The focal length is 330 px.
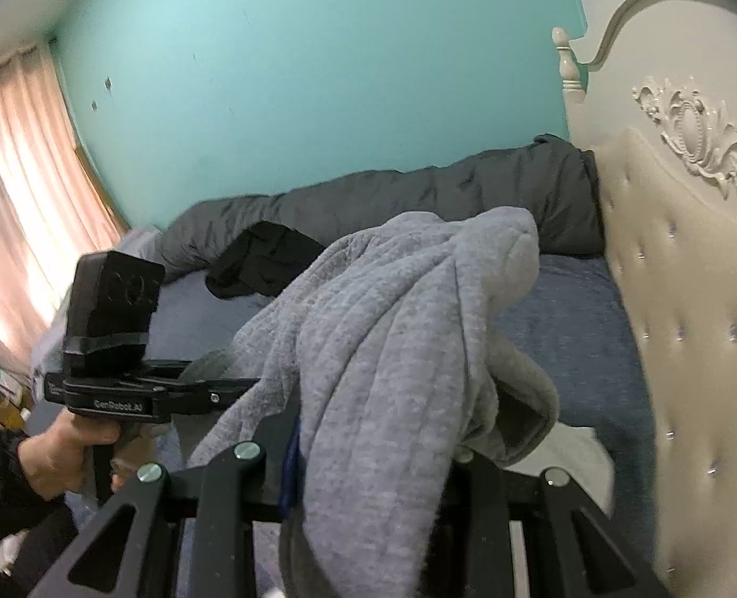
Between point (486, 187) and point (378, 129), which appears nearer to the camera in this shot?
point (486, 187)

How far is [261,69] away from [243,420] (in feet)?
4.181

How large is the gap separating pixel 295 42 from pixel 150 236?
53.52 inches

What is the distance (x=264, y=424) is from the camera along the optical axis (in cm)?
8.9

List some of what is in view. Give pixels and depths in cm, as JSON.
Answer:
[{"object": "crumpled black garment", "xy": [262, 260], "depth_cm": 103.0}]

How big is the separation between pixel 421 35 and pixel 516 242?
999mm

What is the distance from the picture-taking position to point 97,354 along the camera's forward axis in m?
0.134

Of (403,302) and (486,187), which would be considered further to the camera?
(486,187)

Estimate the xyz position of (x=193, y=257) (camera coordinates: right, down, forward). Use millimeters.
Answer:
(-713, -176, 1214)

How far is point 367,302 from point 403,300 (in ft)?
0.035

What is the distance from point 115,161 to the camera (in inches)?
57.29

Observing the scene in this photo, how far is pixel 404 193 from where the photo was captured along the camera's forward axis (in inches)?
36.04

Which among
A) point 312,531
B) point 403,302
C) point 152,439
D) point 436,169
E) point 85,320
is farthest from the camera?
point 436,169

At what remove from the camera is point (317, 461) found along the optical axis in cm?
7.4

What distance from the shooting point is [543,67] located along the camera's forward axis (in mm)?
680

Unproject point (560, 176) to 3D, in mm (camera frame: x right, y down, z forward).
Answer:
(424, -273, 604)

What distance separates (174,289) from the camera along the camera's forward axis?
4.136ft

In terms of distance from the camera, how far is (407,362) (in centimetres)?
8.1
